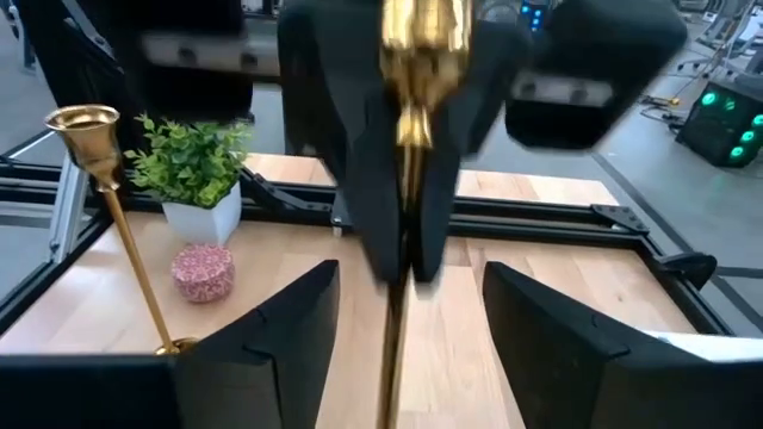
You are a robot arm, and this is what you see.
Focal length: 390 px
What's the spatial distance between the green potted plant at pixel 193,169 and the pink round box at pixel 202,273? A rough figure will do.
0.11 m.
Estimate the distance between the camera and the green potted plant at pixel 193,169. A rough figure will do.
0.40 m.
